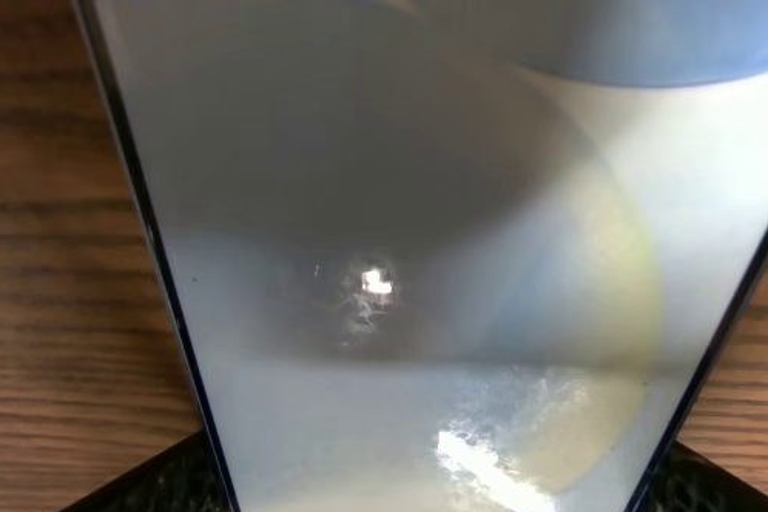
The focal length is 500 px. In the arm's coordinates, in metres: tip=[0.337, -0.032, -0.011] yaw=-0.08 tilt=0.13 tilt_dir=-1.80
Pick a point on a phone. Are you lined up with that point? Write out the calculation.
Phone: pixel (469, 187)
Where the gripper would land: (432, 455)
Offset right in the picture ≈ 0.005 m
Offset up in the picture ≈ 0.056 m
Picture right, in the arm's axes = (cos(yaw), sin(yaw)) = (cos(-0.08), sin(-0.08)) = (0.997, -0.080)
Picture up, in the arm's axes = (-sin(yaw), cos(yaw)) = (0.080, 0.997)
Move = offset right × picture right + offset up × picture up = 0.005 × (0.997, -0.080) + 0.056 × (0.080, 0.997) = (0.009, 0.055) m
New position = tip + move = (0.337, -0.032) + (0.009, 0.055) = (0.346, 0.023) m
Distance to move = √(0.009² + 0.055²) = 0.056 m
Lined up (within 0.02 m)? 0.056 ≥ 0.02, so no
